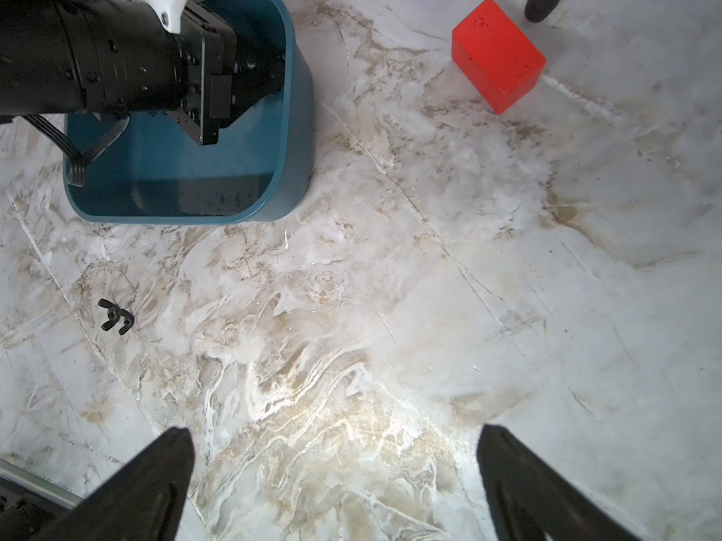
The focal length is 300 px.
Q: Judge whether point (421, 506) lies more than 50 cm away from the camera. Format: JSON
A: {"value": false}
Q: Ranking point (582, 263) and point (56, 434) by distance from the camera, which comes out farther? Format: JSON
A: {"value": "point (56, 434)"}
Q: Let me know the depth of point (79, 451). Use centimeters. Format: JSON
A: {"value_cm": 34.9}
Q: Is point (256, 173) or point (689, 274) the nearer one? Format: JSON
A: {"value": "point (689, 274)"}
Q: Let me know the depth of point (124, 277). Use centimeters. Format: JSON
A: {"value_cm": 32.8}
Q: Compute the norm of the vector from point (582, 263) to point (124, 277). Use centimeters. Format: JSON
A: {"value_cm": 43.4}
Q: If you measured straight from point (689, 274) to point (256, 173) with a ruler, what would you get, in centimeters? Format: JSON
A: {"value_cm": 31.7}
